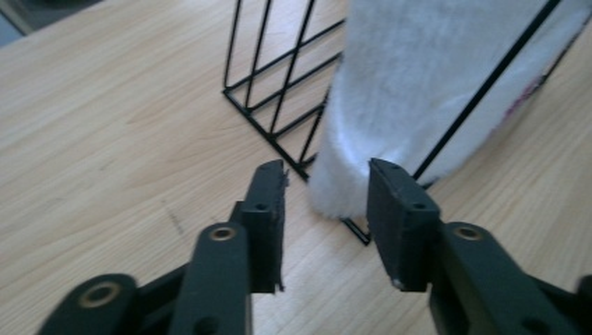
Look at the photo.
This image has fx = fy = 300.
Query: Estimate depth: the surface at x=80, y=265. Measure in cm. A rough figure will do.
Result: ~18 centimetres
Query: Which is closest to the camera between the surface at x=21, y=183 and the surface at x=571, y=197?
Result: the surface at x=571, y=197
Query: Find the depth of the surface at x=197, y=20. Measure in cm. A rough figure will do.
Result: ~30 centimetres
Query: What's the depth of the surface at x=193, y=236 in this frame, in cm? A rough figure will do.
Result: ~19 centimetres
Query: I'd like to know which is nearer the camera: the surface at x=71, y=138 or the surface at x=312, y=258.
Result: the surface at x=312, y=258
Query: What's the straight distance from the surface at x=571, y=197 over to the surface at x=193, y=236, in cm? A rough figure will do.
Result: ~23 centimetres
